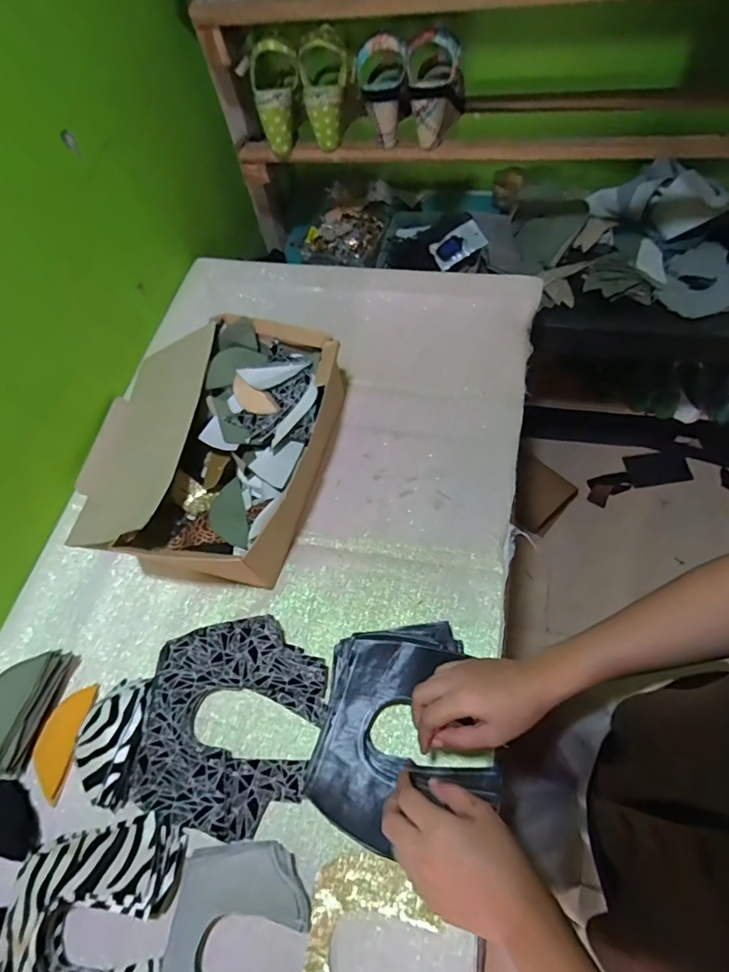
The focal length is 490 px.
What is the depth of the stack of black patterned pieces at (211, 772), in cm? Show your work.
Edge pixels: (271, 616), (210, 835)
Real span across the line of sight: about 24.1 cm
Span in the image = sqrt((271 - 210)^2 + (835 - 616)^2) = 227 px
Distance from the camera = focal length * real span / span in the image = 490 * 24.1 / 227 = 52.0 cm
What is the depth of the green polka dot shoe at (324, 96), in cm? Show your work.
Edge pixels: (319, 26), (335, 150)
Real span across the line of sight: about 20.4 cm
Span in the image = sqrt((335 - 319)^2 + (150 - 26)^2) = 125 px
Distance from the camera = focal length * real span / span in the image = 490 * 20.4 / 125 = 80.0 cm
